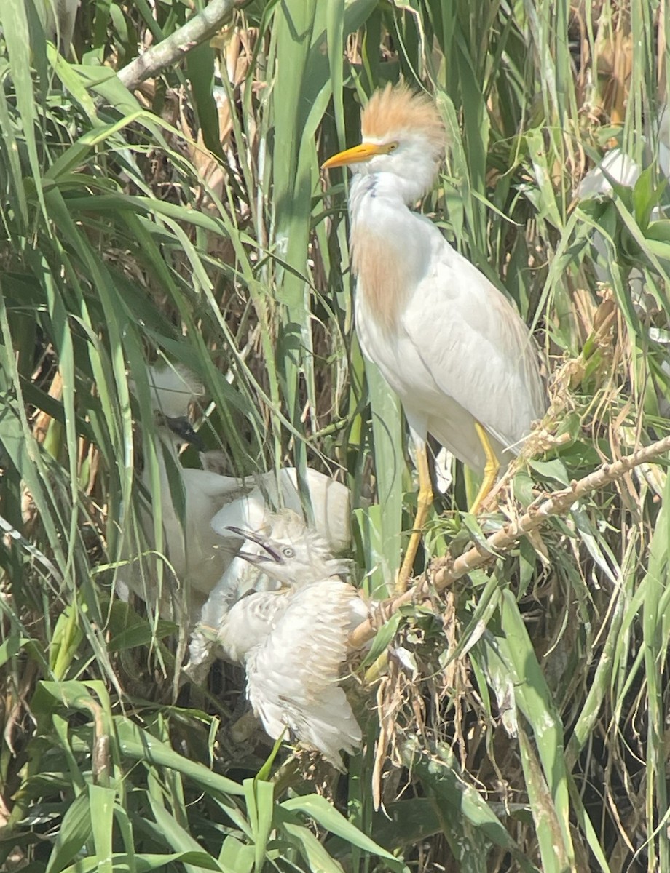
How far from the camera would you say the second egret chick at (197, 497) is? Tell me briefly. Roughly 194 cm from the viewpoint.
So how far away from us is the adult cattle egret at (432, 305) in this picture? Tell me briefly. That's 195 cm.
